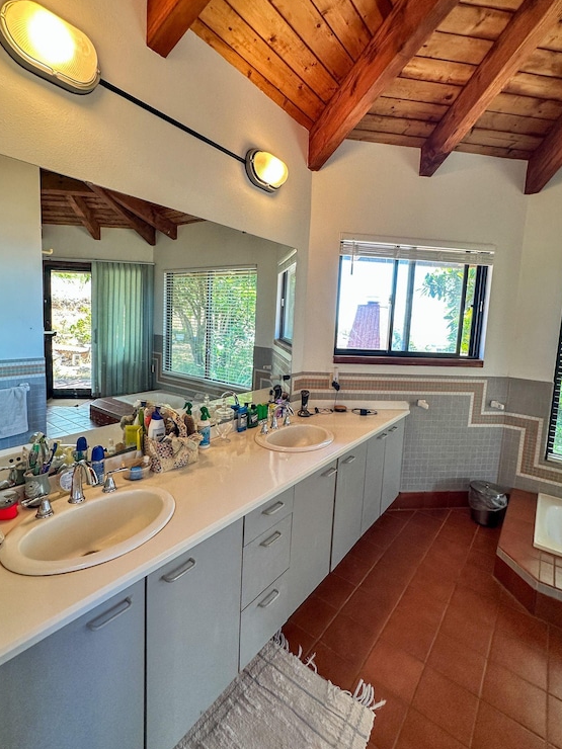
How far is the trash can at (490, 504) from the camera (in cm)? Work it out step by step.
Opposite edges: (487, 481), (487, 527)
Actual size ≈ 34.0 cm
Apparent size = 527 - 481 = 46 px
Focal length ≈ 350 px
Distance = focal length × actual size / apparent size = 350 × 34.0 / 46 = 258.7 cm
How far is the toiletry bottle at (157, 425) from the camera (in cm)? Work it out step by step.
Opposite edges: (158, 407), (155, 440)
Actual size ≈ 13.4 cm
Apparent size = √((158 - 155)² + (440 - 407)²) = 33 px
Distance = focal length × actual size / apparent size = 350 × 13.4 / 33 = 142.1 cm
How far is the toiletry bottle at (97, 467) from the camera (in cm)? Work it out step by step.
Opposite edges: (98, 445), (98, 484)
Actual size ≈ 13.4 cm
Apparent size = 484 - 445 = 39 px
Distance = focal length × actual size / apparent size = 350 × 13.4 / 39 = 120.3 cm
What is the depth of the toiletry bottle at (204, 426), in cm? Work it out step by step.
Opposite edges: (205, 405), (203, 448)
Actual size ≈ 20.6 cm
Apparent size = √((205 - 203)² + (448 - 405)²) = 43 px
Distance = focal length × actual size / apparent size = 350 × 20.6 / 43 = 167.7 cm
